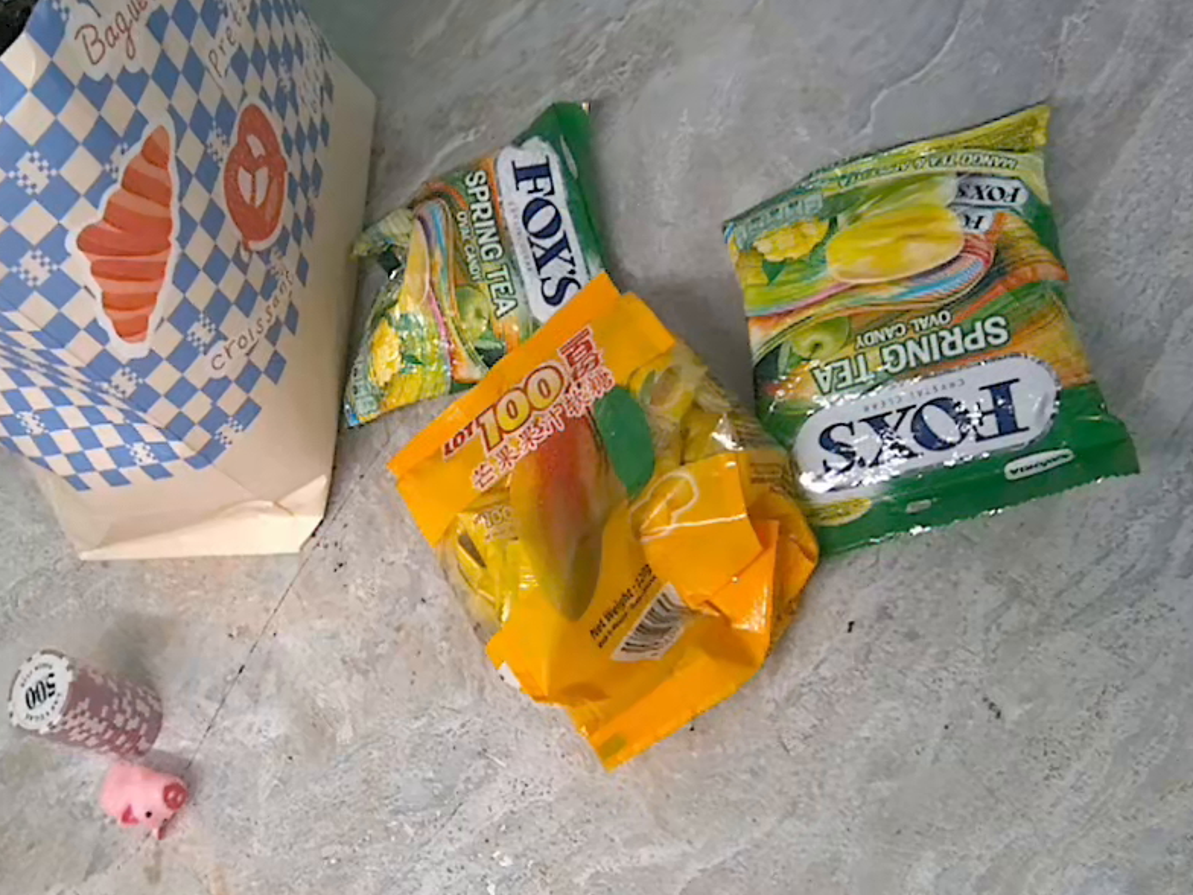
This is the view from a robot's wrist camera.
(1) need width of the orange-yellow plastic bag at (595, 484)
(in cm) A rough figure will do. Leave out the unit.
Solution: 17
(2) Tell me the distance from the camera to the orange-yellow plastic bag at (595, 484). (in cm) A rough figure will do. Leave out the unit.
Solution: 41
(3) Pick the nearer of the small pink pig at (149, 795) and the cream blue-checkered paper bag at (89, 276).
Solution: cream blue-checkered paper bag
